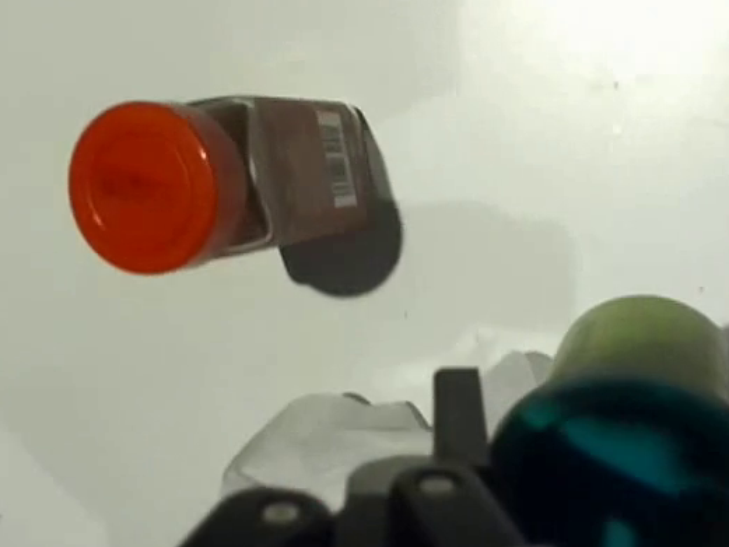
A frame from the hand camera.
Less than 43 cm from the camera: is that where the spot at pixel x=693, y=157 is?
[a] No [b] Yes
b
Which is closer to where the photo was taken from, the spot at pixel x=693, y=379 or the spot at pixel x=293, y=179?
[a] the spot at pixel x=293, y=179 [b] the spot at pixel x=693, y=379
b
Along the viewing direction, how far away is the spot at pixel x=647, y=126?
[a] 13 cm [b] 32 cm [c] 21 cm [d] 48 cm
b
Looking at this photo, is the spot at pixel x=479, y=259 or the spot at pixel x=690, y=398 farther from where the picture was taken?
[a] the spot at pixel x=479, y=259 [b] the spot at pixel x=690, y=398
a
